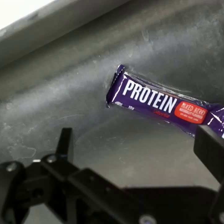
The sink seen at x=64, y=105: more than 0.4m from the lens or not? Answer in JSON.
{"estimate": false}

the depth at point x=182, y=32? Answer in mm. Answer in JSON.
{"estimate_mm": 253}

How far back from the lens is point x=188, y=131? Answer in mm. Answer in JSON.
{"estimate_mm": 272}

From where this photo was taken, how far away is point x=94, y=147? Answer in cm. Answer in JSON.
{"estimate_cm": 28.9}

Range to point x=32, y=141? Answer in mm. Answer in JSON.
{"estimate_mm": 283}

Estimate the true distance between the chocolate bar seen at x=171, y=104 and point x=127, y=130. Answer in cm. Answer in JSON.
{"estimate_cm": 6.1}

